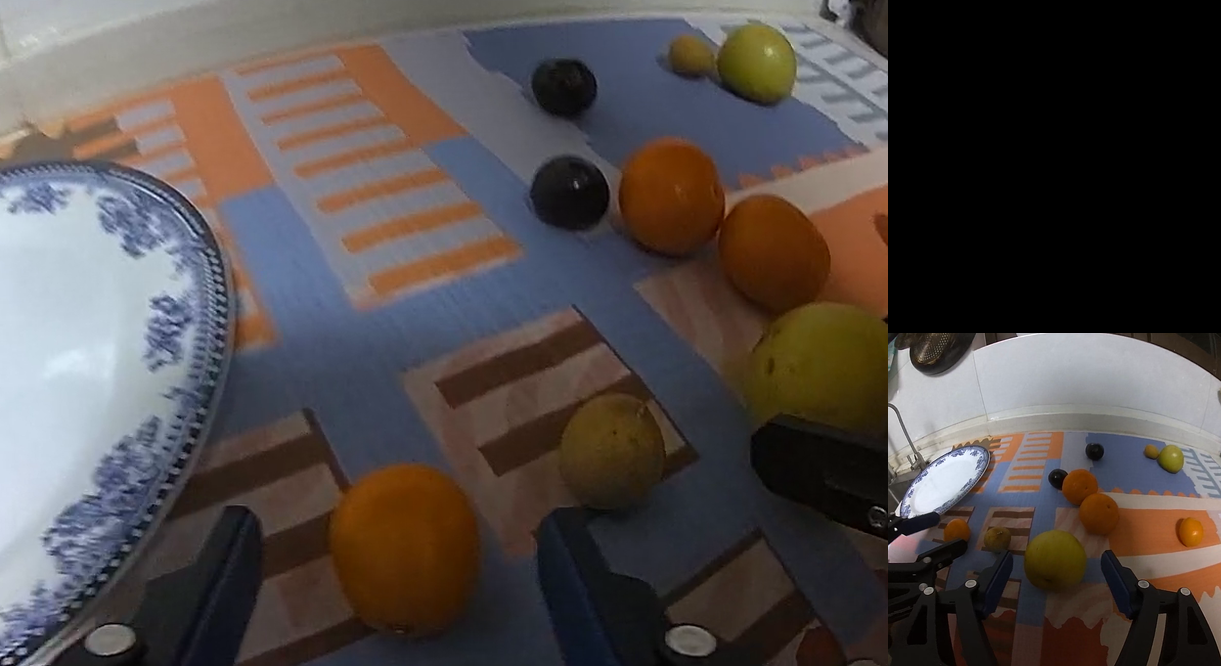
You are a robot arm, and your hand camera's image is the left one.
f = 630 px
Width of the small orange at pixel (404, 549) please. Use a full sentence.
Measured across, the small orange at pixel (404, 549) comes to 3.0 cm.
